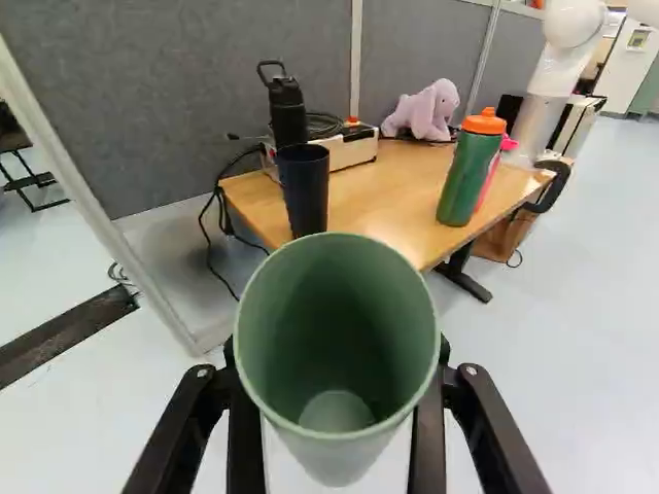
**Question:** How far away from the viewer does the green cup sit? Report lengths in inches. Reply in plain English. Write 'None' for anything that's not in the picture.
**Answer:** Looking through the camera, the green cup is about 8.0 inches away.

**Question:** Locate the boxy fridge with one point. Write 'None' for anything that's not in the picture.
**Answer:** None

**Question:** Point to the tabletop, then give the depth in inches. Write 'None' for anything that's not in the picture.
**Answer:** x=376, y=206, 23.3 inches

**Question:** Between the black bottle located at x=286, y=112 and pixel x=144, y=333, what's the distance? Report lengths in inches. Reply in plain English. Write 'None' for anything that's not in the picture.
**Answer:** From the black bottle located at x=286, y=112 to pixel x=144, y=333 it is 43.5 inches.

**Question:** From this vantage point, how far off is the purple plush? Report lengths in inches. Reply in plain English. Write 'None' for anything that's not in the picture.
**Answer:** The estimated depth of the purple plush from the camera is 34.6 inches.

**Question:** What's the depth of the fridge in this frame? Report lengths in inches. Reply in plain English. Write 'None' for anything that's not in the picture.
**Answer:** None

